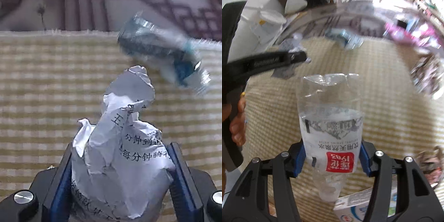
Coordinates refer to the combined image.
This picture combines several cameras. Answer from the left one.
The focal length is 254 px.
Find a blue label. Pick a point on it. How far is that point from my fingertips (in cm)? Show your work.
Where the fingertips would meet: pixel (122, 154), depth ≈ 13.1 cm
Blue label: pixel (160, 54), depth ≈ 19.8 cm
Forward = object depth − fingertip depth = 19.8 − 13.1 = 6.7 cm
Right of the fingertips ≈ 3.0 cm
Down from the fingertips ≈ -6.2 cm
Straight-line distance = √(forward² + right² + down²) = √(6.7² + 3.0² + (-6.2)²) = 9.6 cm
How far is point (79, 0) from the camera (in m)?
0.260
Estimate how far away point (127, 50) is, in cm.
20.3
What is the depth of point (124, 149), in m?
0.091
